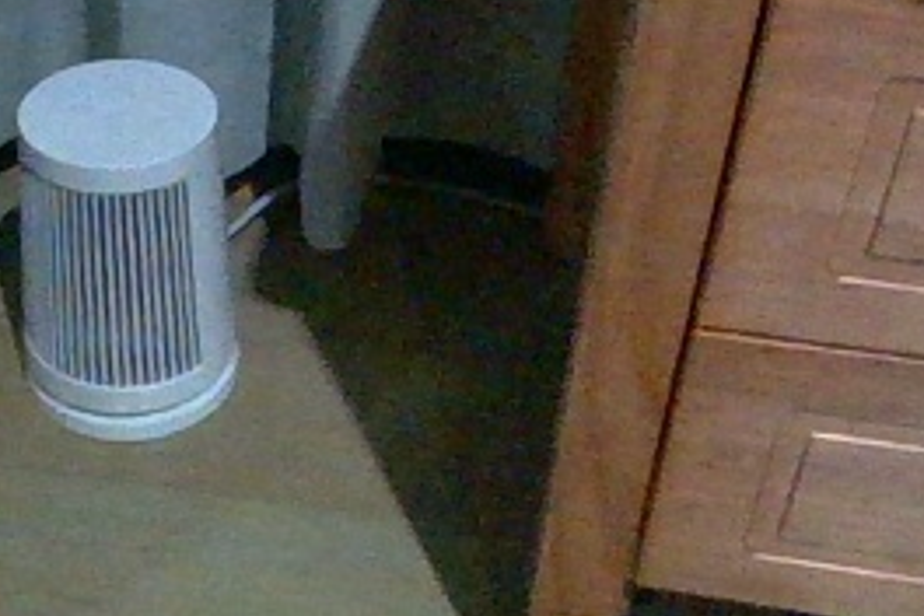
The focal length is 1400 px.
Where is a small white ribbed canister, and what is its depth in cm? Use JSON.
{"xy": [127, 246], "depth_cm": 78.2}
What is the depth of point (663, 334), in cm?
51.2
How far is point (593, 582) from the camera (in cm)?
61.2
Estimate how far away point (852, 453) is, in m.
0.529
